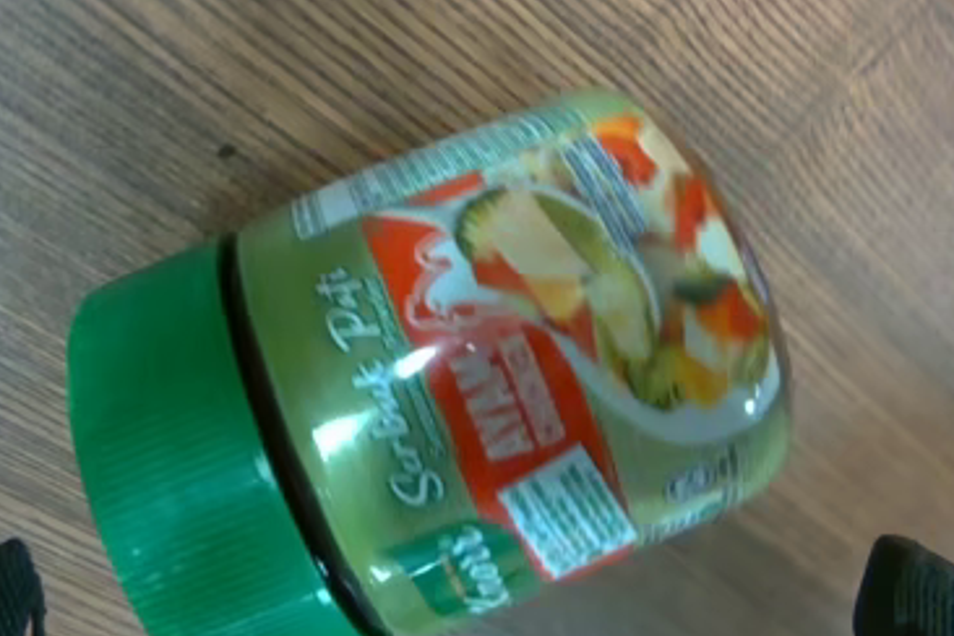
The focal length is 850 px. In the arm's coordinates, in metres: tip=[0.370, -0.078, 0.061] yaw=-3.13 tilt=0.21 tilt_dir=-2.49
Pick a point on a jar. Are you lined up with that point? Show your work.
Jar: pixel (431, 389)
Where the gripper would land: (419, 550)
Error right in the picture ≈ 0.001 m
Error up in the picture ≈ 0.020 m
Picture right, in the arm's axes = (cos(yaw), sin(yaw)) = (cos(-3.13), sin(-3.13)) = (-1.000, -0.012)
Picture up, in the arm's axes = (-sin(yaw), cos(yaw)) = (0.012, -1.000)
Move = error right * picture right + error up * picture up = 0.001 * (-1.000, -0.012) + 0.020 * (0.012, -1.000) = (-0.001, -0.020) m
Target = tip + move = (0.370, -0.078) + (-0.001, -0.020) = (0.369, -0.098) m
Distance to move = sqrt((-0.001)^2 + (-0.020)^2) = 0.02002 m
Lined up (within 0.02 m)? 0.02002 >= 0.02, so no
